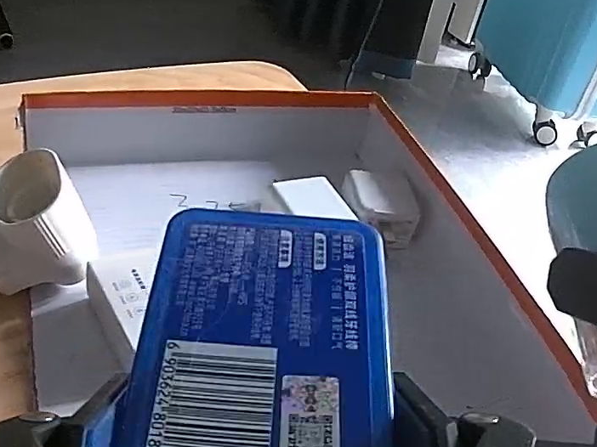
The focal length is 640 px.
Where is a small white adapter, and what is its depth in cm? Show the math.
Position in the image: (380, 197)
Edge pixels: (351, 170), (415, 230)
Size in the image = sqrt((415 - 351)^2 + (230 - 170)^2) = 88 px
True size: about 5.0 cm
Distance = focal length * true size / size in the image = 640 * 5.0 / 88 = 36.4 cm
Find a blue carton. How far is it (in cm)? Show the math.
Position in the image: (253, 424)
Edge pixels: (127, 383), (391, 394)
Size in the image = sqrt((391 - 127)^2 + (394 - 383)^2) = 264 px
True size: about 5.3 cm
Distance = focal length * true size / size in the image = 640 * 5.3 / 264 = 12.8 cm
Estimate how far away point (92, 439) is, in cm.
10.6
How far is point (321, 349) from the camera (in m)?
0.132
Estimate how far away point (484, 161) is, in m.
1.237
